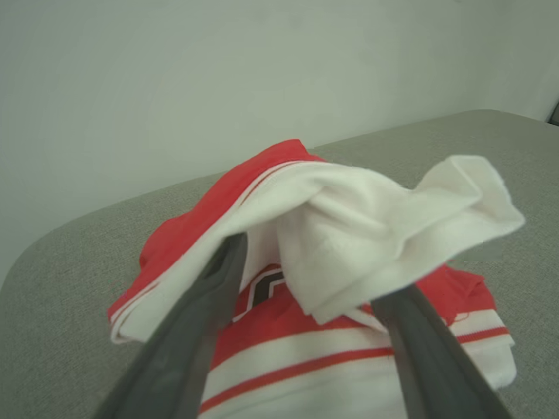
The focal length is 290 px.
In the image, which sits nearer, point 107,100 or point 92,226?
point 92,226

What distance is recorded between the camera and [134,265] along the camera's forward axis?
0.229m

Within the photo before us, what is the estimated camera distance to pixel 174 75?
0.369 m

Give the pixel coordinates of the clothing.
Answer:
[350, 233]

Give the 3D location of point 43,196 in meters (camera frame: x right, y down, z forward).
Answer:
(-0.277, -0.014, 0.372)

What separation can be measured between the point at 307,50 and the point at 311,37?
16 mm

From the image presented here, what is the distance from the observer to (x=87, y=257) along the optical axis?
24.1 centimetres

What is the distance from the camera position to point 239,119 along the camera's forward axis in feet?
1.419

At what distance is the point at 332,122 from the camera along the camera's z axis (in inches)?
20.00

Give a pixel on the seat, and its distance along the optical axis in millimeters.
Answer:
[554, 204], 297 millimeters

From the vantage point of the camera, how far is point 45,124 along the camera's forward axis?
0.338m

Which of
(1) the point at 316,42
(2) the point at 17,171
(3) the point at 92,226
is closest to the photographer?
(3) the point at 92,226

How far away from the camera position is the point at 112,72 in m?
0.341

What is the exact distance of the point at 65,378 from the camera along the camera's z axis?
0.558 ft

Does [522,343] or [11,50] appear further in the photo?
[11,50]

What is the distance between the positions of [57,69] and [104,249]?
0.661ft

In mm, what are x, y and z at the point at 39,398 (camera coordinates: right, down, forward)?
(-135, 106, 165)

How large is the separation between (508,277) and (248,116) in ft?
1.222

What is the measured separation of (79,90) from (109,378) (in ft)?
0.982
